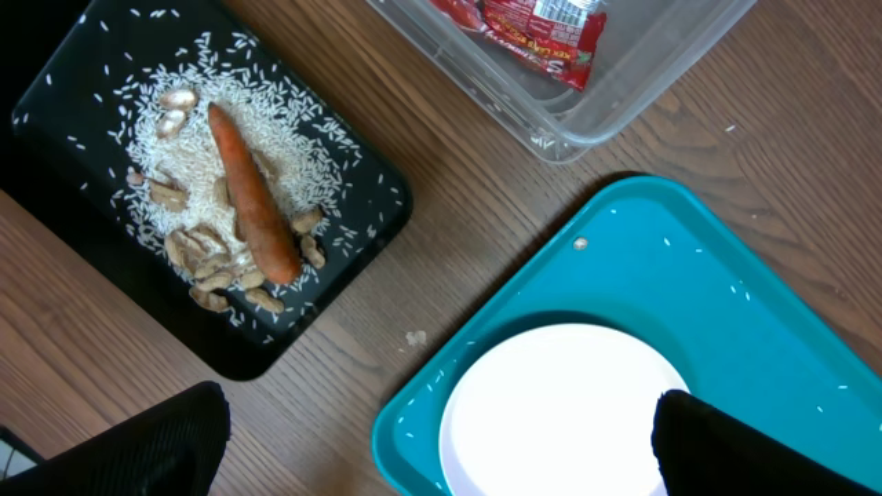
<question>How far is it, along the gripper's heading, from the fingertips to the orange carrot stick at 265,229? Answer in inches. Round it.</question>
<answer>8 inches</answer>
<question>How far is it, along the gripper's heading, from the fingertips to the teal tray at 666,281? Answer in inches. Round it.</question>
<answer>8 inches</answer>
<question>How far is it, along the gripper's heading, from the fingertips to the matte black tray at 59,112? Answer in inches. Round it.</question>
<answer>10 inches</answer>
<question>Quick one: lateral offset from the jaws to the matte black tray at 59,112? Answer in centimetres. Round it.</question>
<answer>27 centimetres to the left</answer>
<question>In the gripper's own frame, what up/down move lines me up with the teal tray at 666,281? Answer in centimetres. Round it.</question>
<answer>9 centimetres down</answer>
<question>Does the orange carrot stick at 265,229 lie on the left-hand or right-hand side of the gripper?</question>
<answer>left</answer>
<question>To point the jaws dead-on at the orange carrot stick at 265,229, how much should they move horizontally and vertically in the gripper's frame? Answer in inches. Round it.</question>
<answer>5 inches to the left, then 2 inches down</answer>
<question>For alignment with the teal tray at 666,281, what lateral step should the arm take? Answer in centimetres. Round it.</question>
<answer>16 centimetres to the right</answer>
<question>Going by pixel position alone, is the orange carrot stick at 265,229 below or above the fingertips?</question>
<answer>above</answer>
